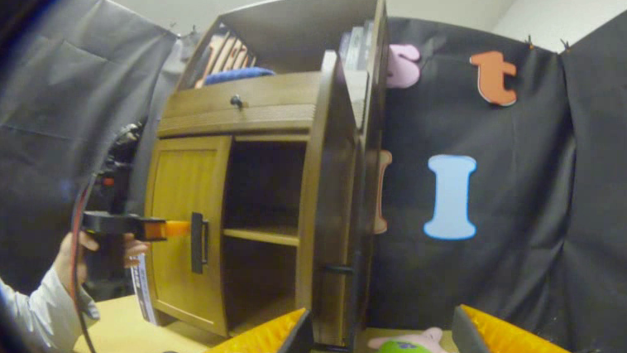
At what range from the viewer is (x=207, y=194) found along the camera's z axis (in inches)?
21.50

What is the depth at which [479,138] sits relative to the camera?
0.759 metres

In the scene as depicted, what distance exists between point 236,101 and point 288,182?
40.1 cm

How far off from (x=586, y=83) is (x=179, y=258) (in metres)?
1.488

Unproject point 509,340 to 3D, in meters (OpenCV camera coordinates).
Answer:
(0.085, 0.086, 0.074)

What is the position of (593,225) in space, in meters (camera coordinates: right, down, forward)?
(0.861, 0.152, 0.464)

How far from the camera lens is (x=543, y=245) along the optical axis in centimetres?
62.5

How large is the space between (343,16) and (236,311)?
1.049m

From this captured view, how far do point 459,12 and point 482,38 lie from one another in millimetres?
1469

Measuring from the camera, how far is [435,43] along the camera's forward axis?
0.866 meters

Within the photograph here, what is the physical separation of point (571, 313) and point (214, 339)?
113.0 centimetres

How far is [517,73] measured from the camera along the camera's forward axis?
765 mm

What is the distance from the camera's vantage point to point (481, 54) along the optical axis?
0.809 metres

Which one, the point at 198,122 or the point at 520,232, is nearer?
the point at 198,122

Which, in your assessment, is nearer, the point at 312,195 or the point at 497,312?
the point at 312,195

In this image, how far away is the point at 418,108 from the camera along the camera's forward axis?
0.838 metres

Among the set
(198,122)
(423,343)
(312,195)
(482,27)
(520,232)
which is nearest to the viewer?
(312,195)

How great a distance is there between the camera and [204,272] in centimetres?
52.0

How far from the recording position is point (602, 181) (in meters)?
0.459

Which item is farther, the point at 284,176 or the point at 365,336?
the point at 284,176

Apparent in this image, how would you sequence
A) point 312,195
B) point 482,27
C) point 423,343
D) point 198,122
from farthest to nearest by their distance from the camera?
point 482,27 > point 198,122 > point 423,343 > point 312,195

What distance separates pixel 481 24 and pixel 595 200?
2.239 metres

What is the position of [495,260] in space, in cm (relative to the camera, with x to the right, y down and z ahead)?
(58.0, 30.6, 66.6)
